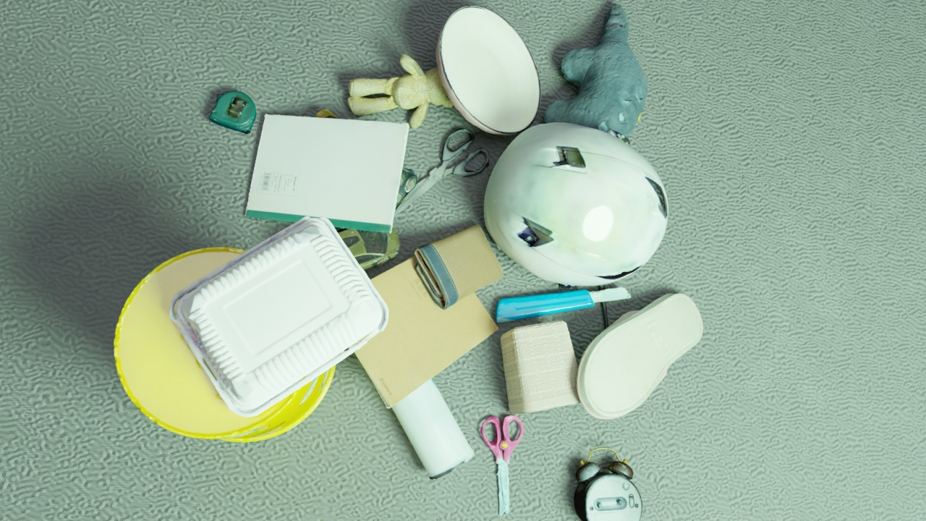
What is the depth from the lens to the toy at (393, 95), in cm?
94.7
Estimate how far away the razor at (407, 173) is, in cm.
91.7
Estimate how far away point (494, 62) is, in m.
0.93
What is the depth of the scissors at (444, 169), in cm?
95.8
